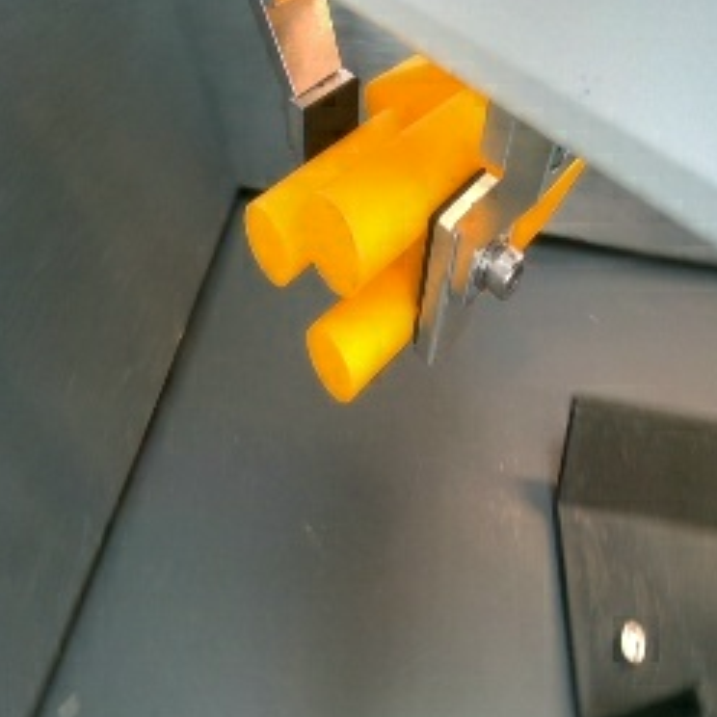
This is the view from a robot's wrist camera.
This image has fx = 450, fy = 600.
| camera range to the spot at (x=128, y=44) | 10.4in |
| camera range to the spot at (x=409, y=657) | 7.4in |
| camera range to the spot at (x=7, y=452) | 6.9in |
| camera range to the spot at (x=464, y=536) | 8.4in |
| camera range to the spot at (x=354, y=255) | 4.0in |
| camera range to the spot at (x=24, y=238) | 7.7in |
